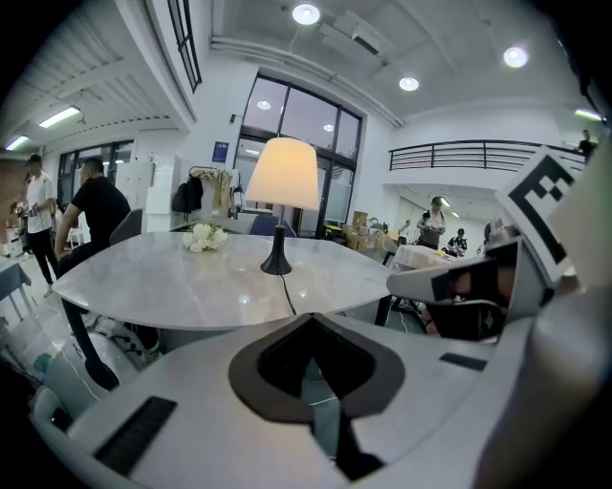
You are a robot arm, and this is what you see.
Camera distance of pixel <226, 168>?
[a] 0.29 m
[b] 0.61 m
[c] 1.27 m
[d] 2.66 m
[d] 2.66 m

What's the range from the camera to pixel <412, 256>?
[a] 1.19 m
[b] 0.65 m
[a] 1.19 m

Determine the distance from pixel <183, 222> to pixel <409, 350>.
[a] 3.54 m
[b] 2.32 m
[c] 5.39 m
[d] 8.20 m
[a] 3.54 m

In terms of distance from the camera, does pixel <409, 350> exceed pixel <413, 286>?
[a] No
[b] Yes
[a] No

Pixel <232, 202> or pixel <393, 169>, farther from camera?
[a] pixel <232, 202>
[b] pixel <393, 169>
[b] pixel <393, 169>

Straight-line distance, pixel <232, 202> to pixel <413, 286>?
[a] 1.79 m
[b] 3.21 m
[b] 3.21 m

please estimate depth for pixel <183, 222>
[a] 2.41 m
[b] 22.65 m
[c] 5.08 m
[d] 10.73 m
[a] 2.41 m

